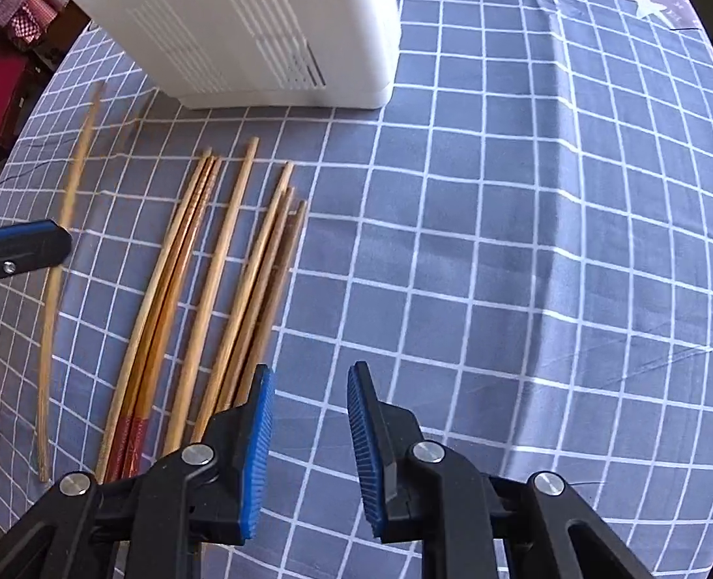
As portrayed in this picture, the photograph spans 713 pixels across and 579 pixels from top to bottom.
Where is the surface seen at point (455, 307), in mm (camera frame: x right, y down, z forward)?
(41, 7, 163)

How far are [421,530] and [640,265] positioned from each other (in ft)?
0.503

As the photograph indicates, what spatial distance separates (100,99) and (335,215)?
23.2 cm

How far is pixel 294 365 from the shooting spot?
16.9 cm

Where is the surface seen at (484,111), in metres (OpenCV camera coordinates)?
(0.066, -0.088, 0.181)

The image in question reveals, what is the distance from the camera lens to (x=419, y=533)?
0.071 metres

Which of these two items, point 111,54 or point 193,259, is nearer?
point 193,259

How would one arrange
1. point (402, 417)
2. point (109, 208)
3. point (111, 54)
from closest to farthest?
1. point (402, 417)
2. point (109, 208)
3. point (111, 54)

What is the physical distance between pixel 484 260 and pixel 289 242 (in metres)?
0.087

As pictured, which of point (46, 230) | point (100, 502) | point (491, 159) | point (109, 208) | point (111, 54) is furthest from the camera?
point (111, 54)

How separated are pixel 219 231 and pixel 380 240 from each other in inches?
3.20

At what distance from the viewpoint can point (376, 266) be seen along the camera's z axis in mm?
173

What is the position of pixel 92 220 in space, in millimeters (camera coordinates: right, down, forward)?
(-167, -44, 213)

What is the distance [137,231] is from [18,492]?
0.689 feet

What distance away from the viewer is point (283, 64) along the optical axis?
162 mm

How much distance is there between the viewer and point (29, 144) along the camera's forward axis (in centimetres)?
25.8

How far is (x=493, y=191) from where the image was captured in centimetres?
17.0

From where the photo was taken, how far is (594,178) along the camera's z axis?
16.3 cm

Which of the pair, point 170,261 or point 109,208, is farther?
point 109,208

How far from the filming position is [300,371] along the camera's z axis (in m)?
0.168

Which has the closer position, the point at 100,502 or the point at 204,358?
the point at 100,502

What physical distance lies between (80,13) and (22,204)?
1123mm

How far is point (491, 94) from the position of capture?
0.183m
